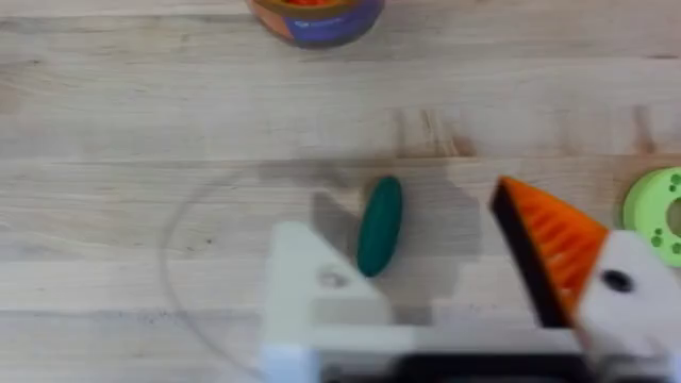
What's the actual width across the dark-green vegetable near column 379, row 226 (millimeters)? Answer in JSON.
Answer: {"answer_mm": 35}
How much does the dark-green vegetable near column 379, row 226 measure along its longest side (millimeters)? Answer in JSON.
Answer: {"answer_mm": 95}
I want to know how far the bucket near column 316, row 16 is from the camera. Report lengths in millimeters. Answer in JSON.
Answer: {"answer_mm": 323}
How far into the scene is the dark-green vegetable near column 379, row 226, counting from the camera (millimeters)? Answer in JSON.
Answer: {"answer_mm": 340}
